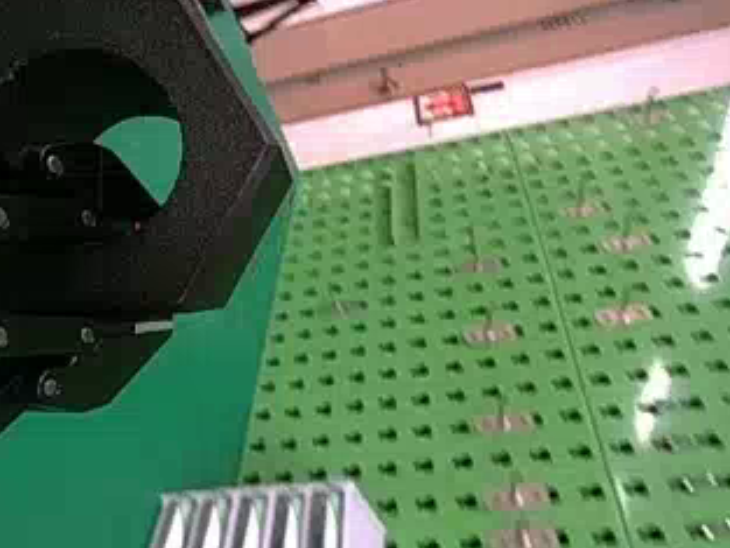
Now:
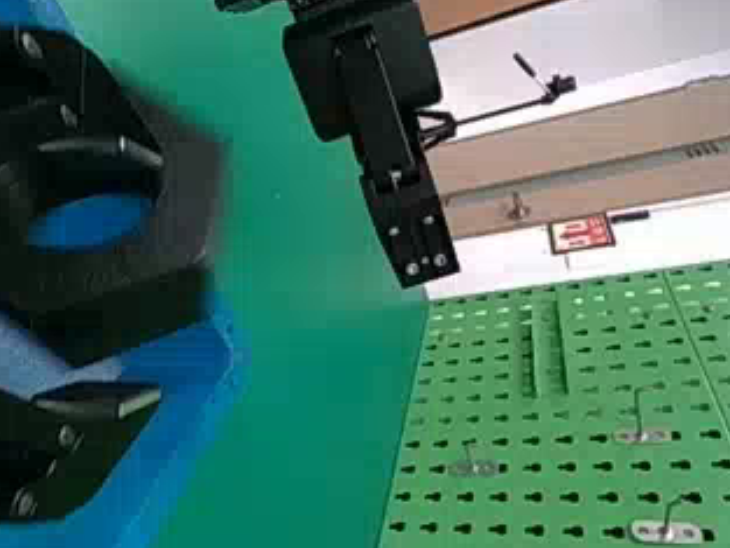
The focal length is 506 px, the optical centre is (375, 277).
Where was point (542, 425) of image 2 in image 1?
[397, 267]
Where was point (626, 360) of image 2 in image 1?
[469, 207]
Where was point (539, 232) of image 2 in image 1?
[407, 104]
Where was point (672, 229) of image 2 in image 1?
[522, 97]
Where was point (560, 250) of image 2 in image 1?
[425, 121]
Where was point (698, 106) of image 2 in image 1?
out of view
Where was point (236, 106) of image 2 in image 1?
out of view
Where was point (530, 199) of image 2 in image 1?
[397, 73]
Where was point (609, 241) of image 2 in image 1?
[468, 110]
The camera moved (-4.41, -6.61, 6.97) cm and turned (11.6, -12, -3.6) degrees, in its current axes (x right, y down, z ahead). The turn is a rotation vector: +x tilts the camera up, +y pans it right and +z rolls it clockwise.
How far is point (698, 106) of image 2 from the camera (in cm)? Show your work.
In image 1: out of view, so can't triangulate
Depth ~ 196.5 cm
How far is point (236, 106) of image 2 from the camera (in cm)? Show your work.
In image 1: out of view, so can't triangulate
Depth ~ 60.2 cm
